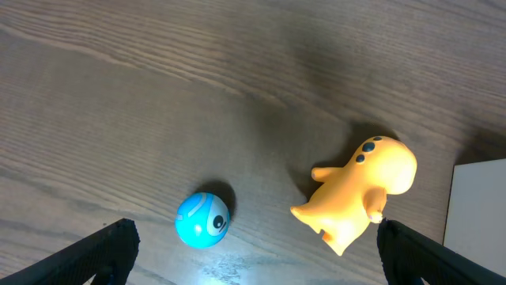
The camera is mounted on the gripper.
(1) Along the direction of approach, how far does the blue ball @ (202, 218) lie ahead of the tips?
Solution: 13.0 cm
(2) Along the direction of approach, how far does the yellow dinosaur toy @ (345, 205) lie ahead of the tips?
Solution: 13.3 cm
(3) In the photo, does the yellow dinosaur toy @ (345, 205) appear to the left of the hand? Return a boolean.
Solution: false
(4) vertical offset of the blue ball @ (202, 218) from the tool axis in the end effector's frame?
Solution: 11.2 cm down
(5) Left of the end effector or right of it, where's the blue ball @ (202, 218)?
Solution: left
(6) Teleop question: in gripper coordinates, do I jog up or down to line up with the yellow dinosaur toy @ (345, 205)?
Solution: down
